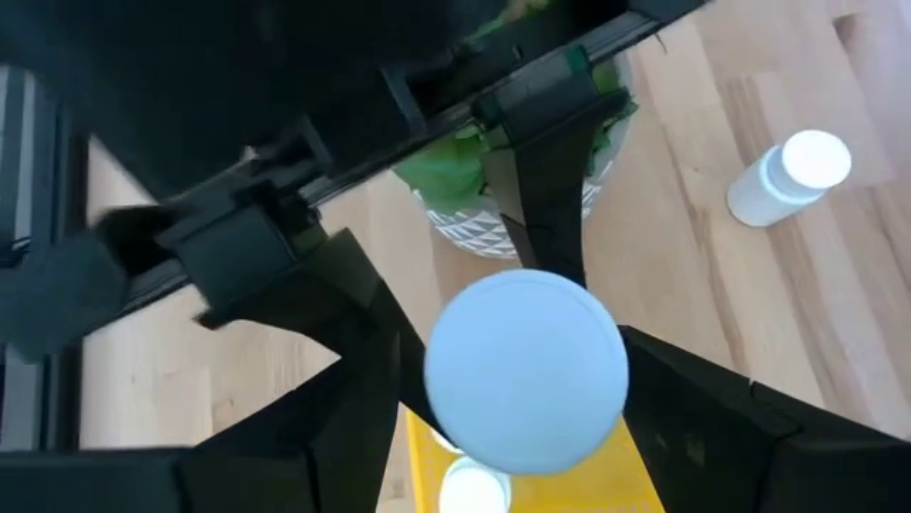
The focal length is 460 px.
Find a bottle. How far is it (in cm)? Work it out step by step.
Location: (802, 168)
Edges: (770, 148), (804, 206)
Span in pixels = √((804 - 770)² + (206 - 148)²) = 67 px
Real span ≈ 4.1 cm
Depth = focal length · real span / span in pixels = 460 · 4.1 / 67 = 28.1 cm
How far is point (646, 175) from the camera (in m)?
0.342
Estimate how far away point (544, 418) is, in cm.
7.9
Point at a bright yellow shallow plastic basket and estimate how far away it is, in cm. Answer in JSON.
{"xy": [605, 486], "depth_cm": 29.7}
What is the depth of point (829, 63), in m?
0.342
